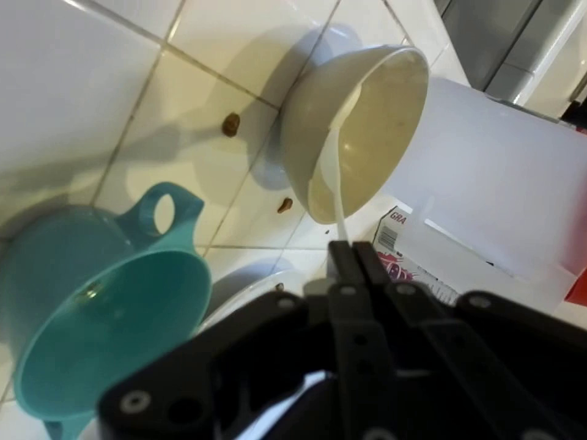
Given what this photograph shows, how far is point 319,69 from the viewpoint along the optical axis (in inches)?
11.17

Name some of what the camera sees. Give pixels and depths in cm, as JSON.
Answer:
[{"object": "white spoon", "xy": [331, 164], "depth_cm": 26.6}]

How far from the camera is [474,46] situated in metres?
0.864

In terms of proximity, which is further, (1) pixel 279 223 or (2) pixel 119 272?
(1) pixel 279 223

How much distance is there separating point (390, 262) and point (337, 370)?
0.553 meters

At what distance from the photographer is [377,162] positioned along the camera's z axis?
1.154 ft

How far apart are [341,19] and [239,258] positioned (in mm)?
197

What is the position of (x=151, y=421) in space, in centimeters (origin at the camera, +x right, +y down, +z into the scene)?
(-2.6, 3.7, 8.0)

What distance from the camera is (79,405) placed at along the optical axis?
209mm

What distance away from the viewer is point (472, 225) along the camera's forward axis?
0.367m

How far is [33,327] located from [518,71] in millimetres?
878

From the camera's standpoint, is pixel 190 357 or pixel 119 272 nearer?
pixel 190 357

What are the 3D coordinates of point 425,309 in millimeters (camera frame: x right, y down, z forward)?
(34, 24, 119)

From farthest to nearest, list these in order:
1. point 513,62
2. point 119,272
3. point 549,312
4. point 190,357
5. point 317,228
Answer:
point 513,62, point 317,228, point 549,312, point 119,272, point 190,357

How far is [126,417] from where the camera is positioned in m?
0.080

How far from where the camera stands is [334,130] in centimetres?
25.5

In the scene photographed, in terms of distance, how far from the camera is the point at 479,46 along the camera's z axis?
33.83 inches

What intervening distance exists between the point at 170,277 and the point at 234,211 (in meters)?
0.103
